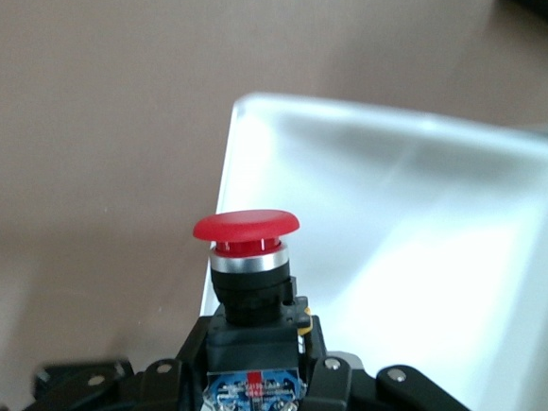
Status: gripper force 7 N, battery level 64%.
Is the point near (246,227) or the point at (286,127) the nearer one? Use a full sentence. -> In the depth comparison of the point near (246,227) and the point at (286,127), the closer one is the point near (246,227).
From the camera, how far is the point at (285,361)? Use a full sentence. -> Looking through the camera, the point at (285,361) is about 127 mm away.
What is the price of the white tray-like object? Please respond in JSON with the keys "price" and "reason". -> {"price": null, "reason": "The price cannot be determined from the photo."}
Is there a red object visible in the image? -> Yes, there is a red object visible in the image.
I'd like the distance from the camera to the point at (442,21). Use a full sentence. -> Looking through the camera, the point at (442,21) is about 311 mm away.
For this image, determine the depth of the point at (38,237). Use a full sentence. -> Relative to the camera, the point at (38,237) sits at a depth of 346 mm.
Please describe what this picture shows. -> The picture shows a black mechanical assembly with a mushroom-shaped button and a circuit board in front of a shiny white tray-like container on a brownish surface.
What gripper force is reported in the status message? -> The reported gripper force is 7 N.
